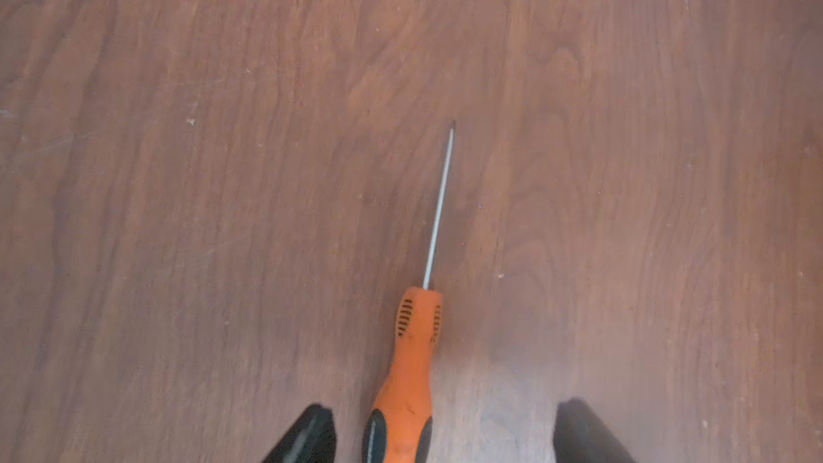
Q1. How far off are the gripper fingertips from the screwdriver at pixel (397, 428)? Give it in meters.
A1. 0.060

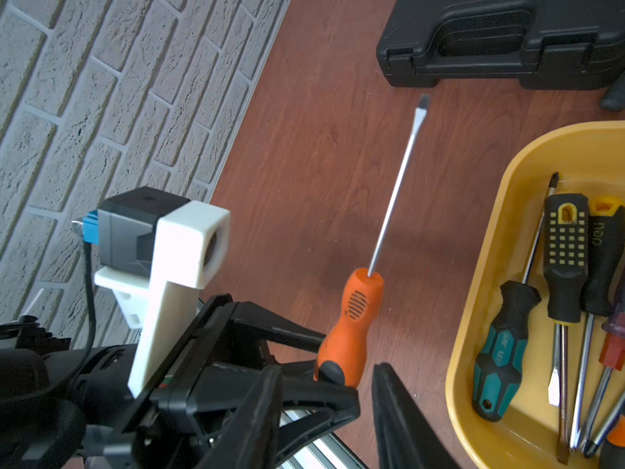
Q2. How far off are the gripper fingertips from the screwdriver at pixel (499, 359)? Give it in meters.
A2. 0.184

